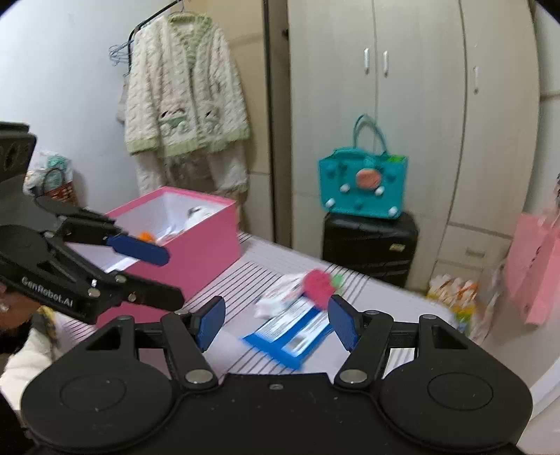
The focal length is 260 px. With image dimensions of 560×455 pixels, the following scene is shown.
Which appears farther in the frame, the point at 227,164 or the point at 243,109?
the point at 227,164

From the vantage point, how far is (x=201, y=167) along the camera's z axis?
4.687 feet

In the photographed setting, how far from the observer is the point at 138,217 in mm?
474

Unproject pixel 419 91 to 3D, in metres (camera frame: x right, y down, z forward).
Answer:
(0.523, -0.552, 0.725)

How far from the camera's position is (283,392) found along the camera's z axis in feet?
0.170

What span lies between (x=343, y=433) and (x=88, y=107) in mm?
1643

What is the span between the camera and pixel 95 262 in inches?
15.96

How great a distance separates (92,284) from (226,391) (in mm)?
117

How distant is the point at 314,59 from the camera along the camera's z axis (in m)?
0.832

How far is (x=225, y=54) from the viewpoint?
0.928 meters

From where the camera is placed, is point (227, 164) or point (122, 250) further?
point (227, 164)

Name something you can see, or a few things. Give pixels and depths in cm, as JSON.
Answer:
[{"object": "cardigan", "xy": [182, 98], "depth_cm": 87.8}, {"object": "pink box", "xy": [207, 252], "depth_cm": 39.2}, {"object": "pink fluffy pom-pom", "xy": [316, 284], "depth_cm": 34.2}, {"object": "blue wipes pack", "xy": [290, 336], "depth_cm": 30.3}]

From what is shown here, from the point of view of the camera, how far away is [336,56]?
79.2 centimetres

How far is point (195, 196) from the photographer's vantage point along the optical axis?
468mm

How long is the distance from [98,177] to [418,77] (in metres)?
1.663

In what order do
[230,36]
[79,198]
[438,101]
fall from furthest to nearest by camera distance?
[79,198], [230,36], [438,101]

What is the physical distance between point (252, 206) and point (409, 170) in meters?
0.868

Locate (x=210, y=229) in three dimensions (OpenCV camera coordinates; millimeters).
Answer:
(-99, -21, 385)
